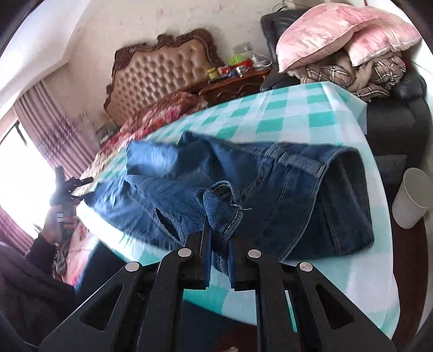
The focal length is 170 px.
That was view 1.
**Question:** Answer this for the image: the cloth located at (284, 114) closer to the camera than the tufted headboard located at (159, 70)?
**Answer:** Yes.

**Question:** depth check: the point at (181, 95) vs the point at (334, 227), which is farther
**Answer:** The point at (181, 95).

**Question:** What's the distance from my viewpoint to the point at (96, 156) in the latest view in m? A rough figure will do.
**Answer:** 1.5 m.

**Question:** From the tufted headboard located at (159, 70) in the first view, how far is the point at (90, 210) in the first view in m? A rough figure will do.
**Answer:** 1.6 m.

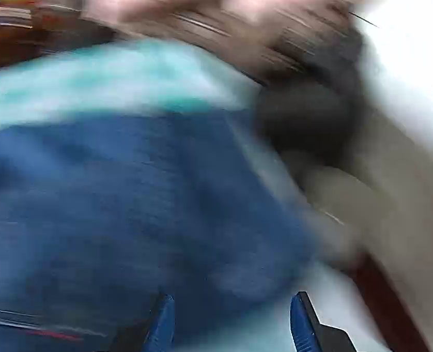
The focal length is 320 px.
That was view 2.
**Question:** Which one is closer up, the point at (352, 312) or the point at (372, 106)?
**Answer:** The point at (352, 312).

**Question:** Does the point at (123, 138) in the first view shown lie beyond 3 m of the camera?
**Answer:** No.

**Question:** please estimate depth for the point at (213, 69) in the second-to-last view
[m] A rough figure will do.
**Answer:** 1.3 m.

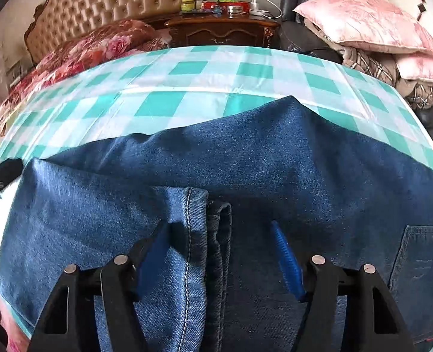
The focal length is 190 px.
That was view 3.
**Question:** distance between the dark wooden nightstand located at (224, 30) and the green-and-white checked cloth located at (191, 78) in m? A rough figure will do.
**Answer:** 0.7 m.

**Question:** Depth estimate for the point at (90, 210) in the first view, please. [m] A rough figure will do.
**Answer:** 0.6 m.

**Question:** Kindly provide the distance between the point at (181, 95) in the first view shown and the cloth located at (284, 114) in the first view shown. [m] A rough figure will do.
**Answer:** 1.4 m.

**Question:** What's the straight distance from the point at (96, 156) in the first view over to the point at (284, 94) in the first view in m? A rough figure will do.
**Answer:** 1.9 m.

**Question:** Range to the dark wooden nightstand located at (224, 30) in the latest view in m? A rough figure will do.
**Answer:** 0.7 m.

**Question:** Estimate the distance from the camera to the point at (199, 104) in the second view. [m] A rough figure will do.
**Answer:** 0.4 m.

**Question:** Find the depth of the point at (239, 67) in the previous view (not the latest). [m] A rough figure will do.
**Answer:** 0.8 m.

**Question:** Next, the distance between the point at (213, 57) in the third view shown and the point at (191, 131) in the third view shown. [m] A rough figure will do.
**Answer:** 0.2 m.

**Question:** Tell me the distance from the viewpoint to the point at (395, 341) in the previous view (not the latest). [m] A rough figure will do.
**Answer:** 0.8 m.

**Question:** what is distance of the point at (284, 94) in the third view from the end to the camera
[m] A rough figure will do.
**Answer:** 0.4 m.

